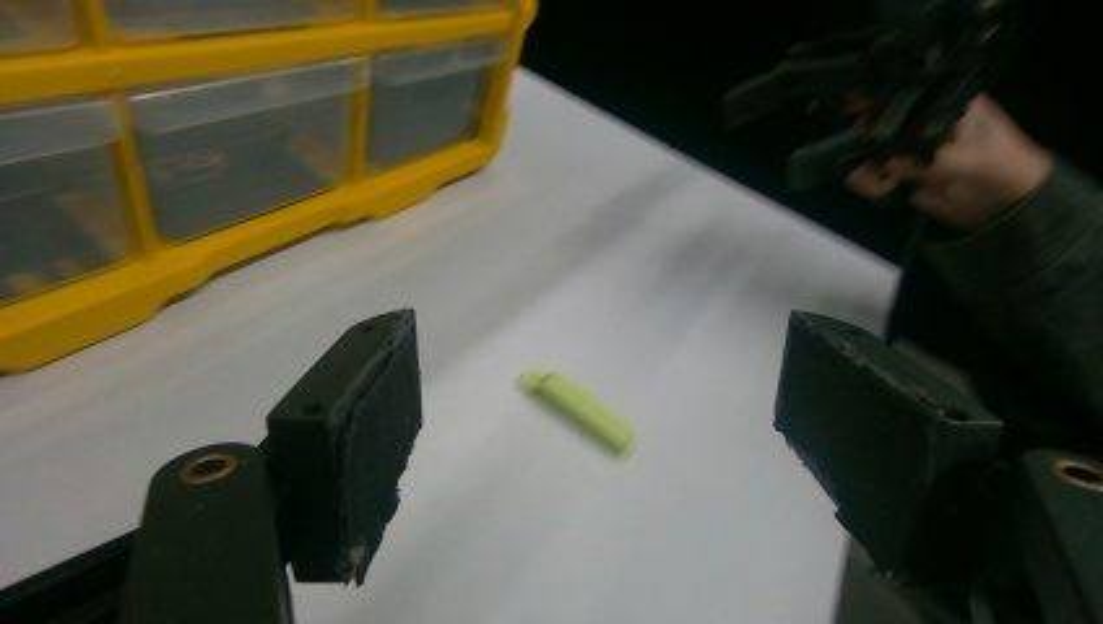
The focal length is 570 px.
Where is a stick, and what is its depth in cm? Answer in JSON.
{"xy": [581, 414], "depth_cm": 29.1}
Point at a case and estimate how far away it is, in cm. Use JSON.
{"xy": [196, 157], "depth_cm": 25.3}
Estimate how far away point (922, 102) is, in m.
0.310
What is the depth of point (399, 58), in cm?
30.6
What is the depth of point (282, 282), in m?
0.307
